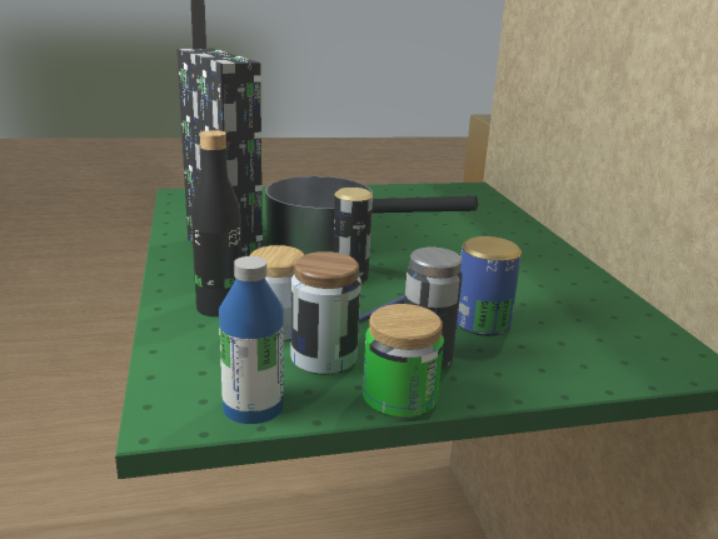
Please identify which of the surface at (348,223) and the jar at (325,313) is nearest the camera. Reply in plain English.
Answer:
Of the surface at (348,223) and the jar at (325,313), the shallower in depth is the jar at (325,313).
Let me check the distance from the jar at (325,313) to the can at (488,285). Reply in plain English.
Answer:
As the crow flies, the jar at (325,313) to the can at (488,285) is 0.221 meters.
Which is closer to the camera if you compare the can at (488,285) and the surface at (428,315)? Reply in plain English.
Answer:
Of the can at (488,285) and the surface at (428,315), the lower depth value goes to the surface at (428,315).
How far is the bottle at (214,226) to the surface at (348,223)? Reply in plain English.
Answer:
The segment joining the bottle at (214,226) and the surface at (348,223) has a length of 0.195 meters.
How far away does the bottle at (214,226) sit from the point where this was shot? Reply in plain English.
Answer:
Relative to the camera, the bottle at (214,226) sits at a depth of 0.820 meters.
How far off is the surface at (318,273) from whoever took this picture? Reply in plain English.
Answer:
The estimated depth of the surface at (318,273) from the camera is 0.712 meters.
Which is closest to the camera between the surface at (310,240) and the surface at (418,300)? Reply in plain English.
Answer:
Between the surface at (310,240) and the surface at (418,300), the lens is nearest to the surface at (418,300).
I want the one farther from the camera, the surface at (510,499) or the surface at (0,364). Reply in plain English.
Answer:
Of the pair the surface at (510,499) and the surface at (0,364), the one farther out is the surface at (0,364).
